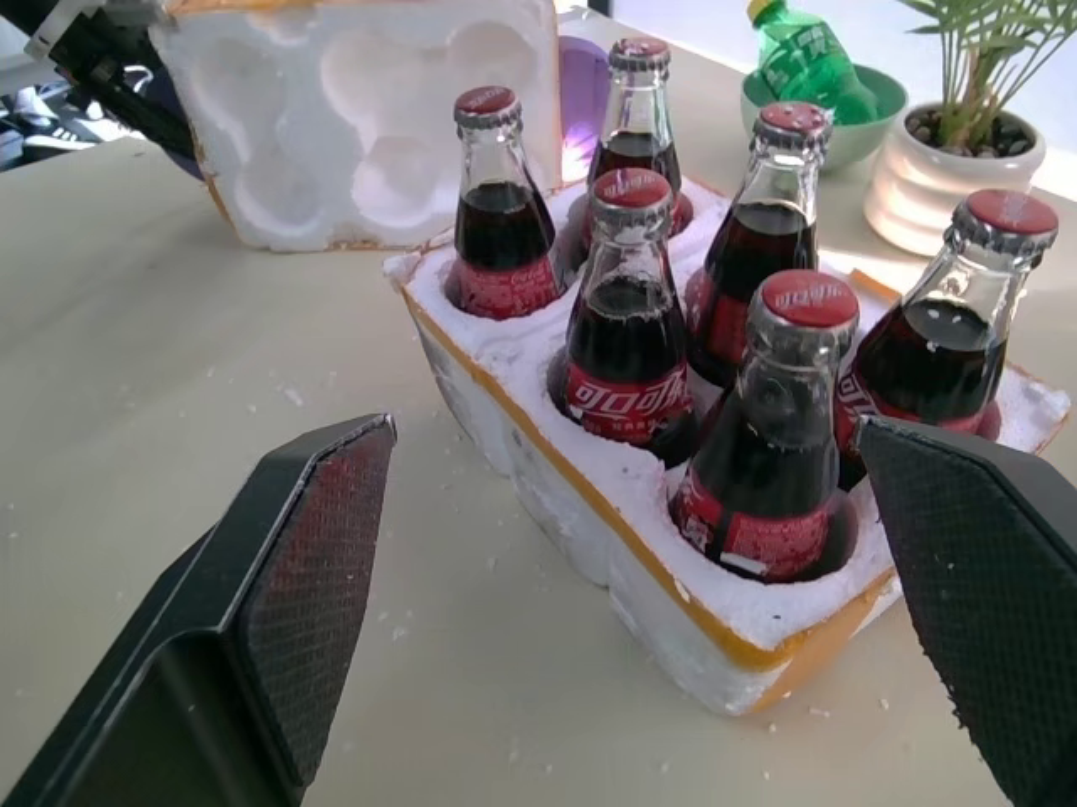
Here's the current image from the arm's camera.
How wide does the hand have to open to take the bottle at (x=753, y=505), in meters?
0.036 m
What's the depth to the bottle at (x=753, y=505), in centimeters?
20.0 cm
